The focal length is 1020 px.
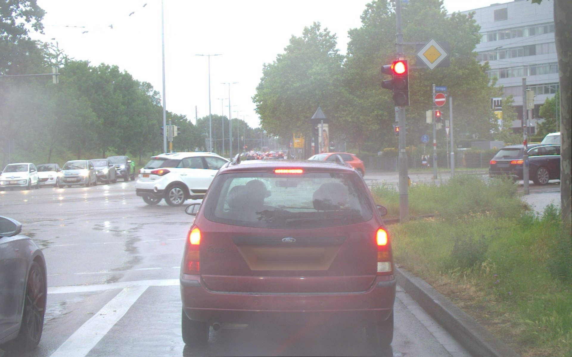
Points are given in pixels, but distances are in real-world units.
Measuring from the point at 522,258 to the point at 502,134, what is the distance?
2382mm

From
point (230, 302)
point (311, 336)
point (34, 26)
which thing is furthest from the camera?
point (34, 26)

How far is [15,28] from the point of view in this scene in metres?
67.3

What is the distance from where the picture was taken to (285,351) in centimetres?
744

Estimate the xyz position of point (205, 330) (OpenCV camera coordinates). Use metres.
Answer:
(-0.57, 1.13, 7.43)

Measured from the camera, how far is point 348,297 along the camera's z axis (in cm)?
734

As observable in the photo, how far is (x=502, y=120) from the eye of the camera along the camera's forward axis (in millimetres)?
8300

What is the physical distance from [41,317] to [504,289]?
4.27 metres

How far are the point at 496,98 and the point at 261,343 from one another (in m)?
2.76

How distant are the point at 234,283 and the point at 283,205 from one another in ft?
2.16

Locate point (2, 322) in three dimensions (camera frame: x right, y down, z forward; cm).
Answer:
(-186, 97, 676)

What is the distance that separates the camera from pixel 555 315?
8.18 meters

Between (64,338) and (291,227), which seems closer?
(291,227)

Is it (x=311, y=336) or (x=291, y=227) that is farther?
(x=311, y=336)

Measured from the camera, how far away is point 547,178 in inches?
324

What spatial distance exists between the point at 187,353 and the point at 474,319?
2.65 metres

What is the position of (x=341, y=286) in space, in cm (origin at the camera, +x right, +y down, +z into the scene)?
(41, 79, 728)

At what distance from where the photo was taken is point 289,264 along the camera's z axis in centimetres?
728

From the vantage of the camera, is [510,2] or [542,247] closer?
[510,2]

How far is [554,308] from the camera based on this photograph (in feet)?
27.7

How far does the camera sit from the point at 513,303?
9.22 metres

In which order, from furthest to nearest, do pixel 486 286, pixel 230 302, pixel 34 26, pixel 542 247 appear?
pixel 34 26 > pixel 542 247 > pixel 486 286 > pixel 230 302

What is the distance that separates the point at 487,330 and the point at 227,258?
232cm
